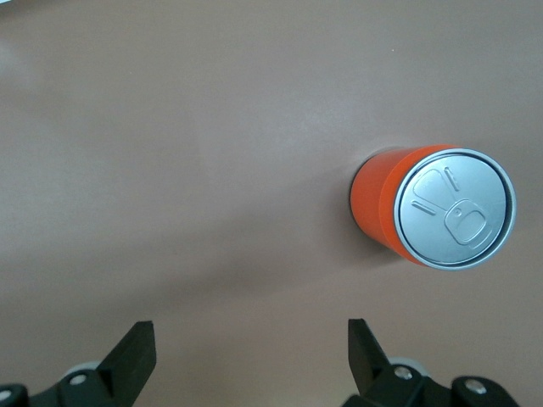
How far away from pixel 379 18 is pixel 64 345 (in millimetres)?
882

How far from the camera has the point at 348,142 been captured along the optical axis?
0.620 metres

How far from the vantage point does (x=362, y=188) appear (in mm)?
558

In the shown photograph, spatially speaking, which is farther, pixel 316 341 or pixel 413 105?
pixel 316 341

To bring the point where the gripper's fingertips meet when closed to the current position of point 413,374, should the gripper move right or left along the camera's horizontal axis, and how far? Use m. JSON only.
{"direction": "right", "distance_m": 0.054}

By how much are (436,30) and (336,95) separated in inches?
8.52

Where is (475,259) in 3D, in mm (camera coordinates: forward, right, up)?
(451, 279, -75)

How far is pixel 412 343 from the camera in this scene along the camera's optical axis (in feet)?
2.210

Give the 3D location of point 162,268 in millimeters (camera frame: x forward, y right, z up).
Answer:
(644, -219, -125)

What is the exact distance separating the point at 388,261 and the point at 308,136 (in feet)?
0.959

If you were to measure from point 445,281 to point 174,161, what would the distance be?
0.585 metres

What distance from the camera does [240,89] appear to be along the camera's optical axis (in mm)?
605

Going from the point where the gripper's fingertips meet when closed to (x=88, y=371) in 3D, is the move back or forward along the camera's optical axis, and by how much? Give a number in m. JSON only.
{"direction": "back", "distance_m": 0.044}

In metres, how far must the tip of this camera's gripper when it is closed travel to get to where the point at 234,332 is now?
0.543

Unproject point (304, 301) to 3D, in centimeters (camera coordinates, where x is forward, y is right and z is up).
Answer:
(65.9, 6.1, -19.4)

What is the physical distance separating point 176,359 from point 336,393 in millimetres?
342

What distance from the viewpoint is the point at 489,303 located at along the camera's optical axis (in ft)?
2.181

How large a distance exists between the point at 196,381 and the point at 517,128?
81.0 centimetres

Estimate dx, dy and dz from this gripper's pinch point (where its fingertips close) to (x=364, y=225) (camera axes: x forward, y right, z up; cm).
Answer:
(41.7, 17.1, 2.2)

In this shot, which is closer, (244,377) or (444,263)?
(444,263)

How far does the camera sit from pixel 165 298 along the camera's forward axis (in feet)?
2.140

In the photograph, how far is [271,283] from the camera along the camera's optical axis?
25.70 inches

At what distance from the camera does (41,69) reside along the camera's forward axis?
0.594m

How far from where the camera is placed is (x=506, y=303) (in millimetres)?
665

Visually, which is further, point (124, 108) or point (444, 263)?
point (124, 108)
